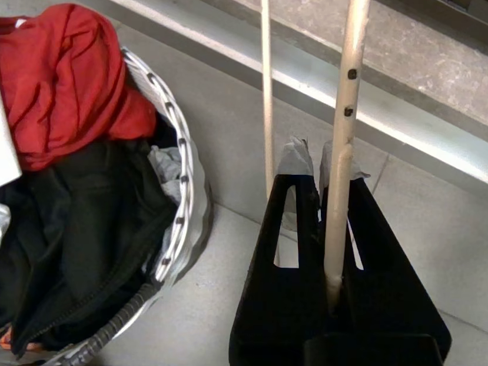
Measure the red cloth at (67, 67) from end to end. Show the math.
Actual size ≈ 12.6 cm
Opposite edges: (50, 7), (89, 142)
Size in the image = √((89 - 50)² + (142 - 7)²) = 141 px
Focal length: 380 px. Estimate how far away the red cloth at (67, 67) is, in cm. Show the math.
Distance from the camera = focal length · actual size / size in the image = 380 · 12.6 / 141 = 34.0 cm
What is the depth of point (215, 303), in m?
0.699
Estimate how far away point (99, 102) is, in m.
0.364
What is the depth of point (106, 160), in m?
0.377
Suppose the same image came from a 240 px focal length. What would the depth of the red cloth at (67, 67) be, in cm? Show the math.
Distance from the camera = focal length · actual size / size in the image = 240 · 12.6 / 141 = 21.4 cm
